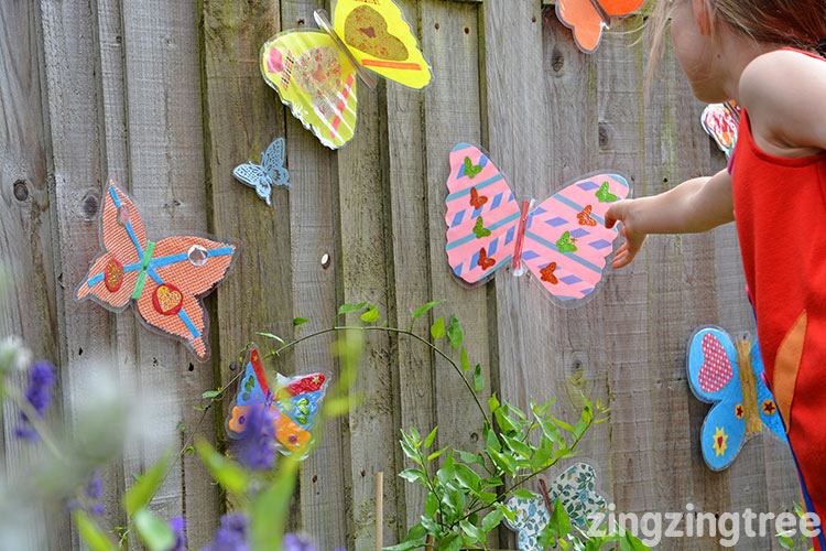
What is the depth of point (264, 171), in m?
1.900
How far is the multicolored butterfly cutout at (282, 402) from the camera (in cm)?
185.2
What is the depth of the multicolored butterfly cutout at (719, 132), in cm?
256.1
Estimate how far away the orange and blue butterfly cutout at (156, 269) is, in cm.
177.8
